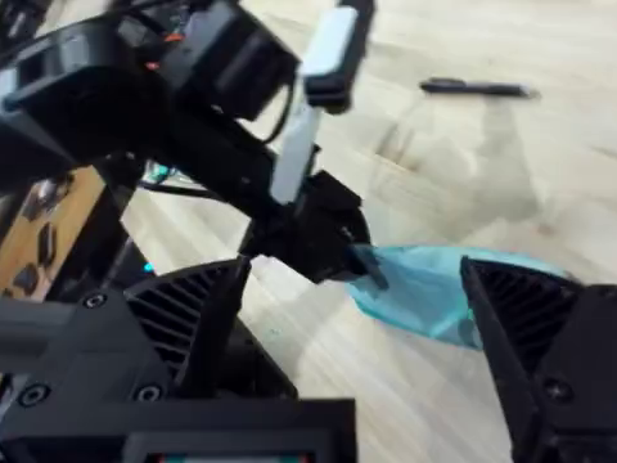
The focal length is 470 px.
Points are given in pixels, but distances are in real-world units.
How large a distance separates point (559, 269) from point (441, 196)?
15.2 cm

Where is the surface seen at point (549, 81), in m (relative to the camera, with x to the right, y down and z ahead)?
(0.240, -0.149, 0.447)

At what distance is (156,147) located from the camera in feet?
1.08

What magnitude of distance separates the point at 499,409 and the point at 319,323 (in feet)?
0.76

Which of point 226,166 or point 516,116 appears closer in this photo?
point 226,166

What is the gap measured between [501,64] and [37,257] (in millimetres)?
1770

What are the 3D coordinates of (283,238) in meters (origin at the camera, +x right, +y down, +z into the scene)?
(-0.019, 0.005, 0.374)

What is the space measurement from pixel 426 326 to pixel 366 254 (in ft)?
0.28

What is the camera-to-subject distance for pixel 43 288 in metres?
1.68

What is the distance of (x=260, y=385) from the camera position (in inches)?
23.27

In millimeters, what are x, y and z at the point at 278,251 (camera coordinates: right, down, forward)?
(-24, 16, 383)

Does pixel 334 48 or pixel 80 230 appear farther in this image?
pixel 80 230

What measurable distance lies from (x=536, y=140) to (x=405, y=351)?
246 mm

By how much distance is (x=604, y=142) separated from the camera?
39.3 centimetres

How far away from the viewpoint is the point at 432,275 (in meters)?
0.38

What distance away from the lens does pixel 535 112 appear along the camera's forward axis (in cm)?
44.7

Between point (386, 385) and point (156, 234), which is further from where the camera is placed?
point (156, 234)

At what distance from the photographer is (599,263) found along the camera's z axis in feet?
1.21

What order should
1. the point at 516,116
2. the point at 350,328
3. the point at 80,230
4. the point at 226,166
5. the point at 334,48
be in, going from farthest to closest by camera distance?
1. the point at 80,230
2. the point at 350,328
3. the point at 516,116
4. the point at 226,166
5. the point at 334,48

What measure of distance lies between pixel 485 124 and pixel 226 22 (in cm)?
29.9

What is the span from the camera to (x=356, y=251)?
0.43 m

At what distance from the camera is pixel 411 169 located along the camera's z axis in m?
0.53

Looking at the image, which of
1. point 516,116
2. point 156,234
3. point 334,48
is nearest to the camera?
point 334,48
